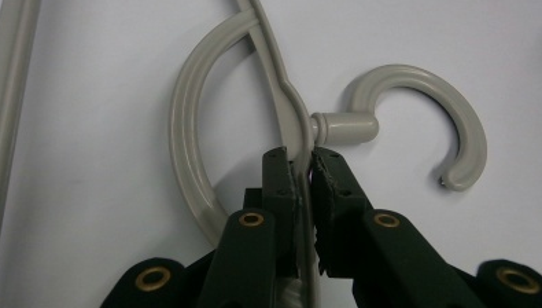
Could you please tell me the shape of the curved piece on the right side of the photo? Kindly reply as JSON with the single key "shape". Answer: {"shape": "hook"}
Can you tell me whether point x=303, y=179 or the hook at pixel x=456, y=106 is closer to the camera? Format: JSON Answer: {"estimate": "point x=303, y=179"}
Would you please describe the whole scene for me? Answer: A black two-fingered gripper with brass-coloured rings at its joints is positioned around a grey clothes hanger. The hanger has a curved hook on the right and lies on a plain, pale surface. Part of another grey, straight piece can be seen at the left edge.
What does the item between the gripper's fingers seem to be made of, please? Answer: It seems to be made of smooth, moulded plastic.
